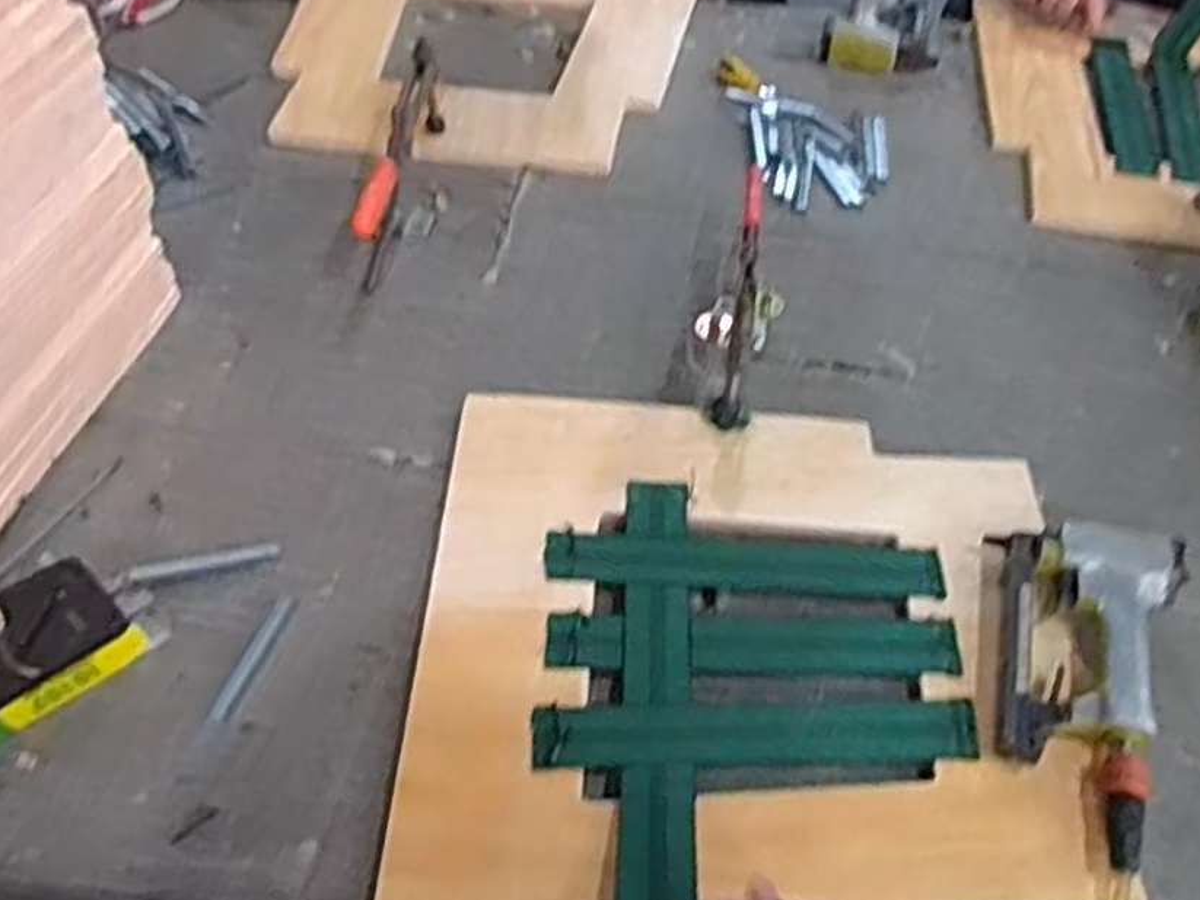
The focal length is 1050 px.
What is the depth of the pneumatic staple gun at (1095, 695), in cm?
73.9
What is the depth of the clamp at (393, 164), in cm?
104.9
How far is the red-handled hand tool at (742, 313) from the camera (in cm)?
93.9
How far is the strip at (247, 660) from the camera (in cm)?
75.1
